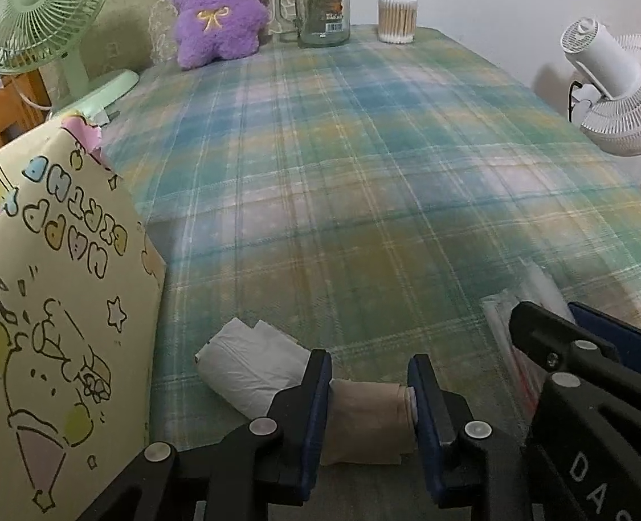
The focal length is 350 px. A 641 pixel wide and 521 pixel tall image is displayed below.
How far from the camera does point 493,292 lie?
5.83 inches

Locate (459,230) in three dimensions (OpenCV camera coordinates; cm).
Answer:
(7.3, -1.6, 17.5)

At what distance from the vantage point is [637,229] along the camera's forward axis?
0.536ft

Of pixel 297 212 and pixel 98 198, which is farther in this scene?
pixel 297 212

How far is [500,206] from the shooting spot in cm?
18.5

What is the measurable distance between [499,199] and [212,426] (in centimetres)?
19.3

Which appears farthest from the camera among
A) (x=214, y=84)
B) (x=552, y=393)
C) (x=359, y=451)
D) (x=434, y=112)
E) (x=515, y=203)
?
(x=214, y=84)

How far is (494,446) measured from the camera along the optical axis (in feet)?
0.206

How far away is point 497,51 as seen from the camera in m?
0.545

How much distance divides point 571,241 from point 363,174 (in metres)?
0.133

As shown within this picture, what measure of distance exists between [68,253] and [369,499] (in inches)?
5.00

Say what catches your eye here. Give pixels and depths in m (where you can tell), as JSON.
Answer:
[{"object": "cotton swab tub", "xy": [397, 18], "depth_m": 0.398}, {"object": "beige rolled stocking", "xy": [366, 417], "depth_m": 0.101}, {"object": "glass jar", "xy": [321, 1]}, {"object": "white rolled plastic bag", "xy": [249, 369], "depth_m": 0.116}, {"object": "plaid table", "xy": [391, 169], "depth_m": 0.214}, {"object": "white fan", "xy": [631, 95], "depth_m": 0.390}]

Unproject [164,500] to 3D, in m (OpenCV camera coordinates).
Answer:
(-0.033, 0.047, 0.053)

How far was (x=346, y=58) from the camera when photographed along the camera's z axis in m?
0.375

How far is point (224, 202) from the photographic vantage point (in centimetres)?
20.9

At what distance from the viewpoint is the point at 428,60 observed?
364 mm

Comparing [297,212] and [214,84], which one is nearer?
[297,212]

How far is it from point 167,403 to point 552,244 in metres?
0.208
